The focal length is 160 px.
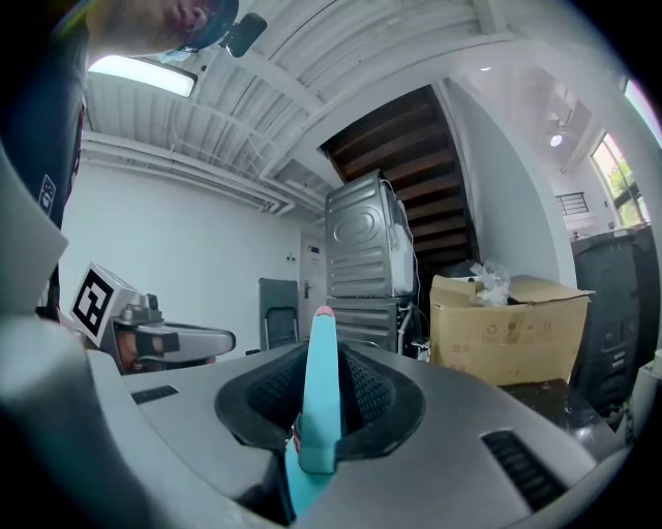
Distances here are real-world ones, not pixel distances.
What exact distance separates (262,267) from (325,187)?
156.0 cm

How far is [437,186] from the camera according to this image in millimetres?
1397

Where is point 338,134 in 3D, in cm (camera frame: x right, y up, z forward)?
(8.7, 147.5, 147.5)

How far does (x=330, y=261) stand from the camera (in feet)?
3.622

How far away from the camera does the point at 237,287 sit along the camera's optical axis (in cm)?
188.2

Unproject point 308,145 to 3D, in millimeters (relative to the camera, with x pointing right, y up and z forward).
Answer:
(-225, 1207, 1346)

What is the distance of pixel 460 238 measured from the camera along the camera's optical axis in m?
1.719

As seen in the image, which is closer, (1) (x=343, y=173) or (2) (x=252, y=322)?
(1) (x=343, y=173)

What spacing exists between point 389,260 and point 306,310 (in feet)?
6.857

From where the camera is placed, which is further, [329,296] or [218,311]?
[218,311]

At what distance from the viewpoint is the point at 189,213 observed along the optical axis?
5.046 feet

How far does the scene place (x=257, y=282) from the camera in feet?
6.844

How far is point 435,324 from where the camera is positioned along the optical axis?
45.4 cm

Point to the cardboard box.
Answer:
(514,332)

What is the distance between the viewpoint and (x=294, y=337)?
2129mm

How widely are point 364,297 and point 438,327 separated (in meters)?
0.501

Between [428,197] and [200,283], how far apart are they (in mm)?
2892

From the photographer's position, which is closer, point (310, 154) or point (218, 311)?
point (310, 154)
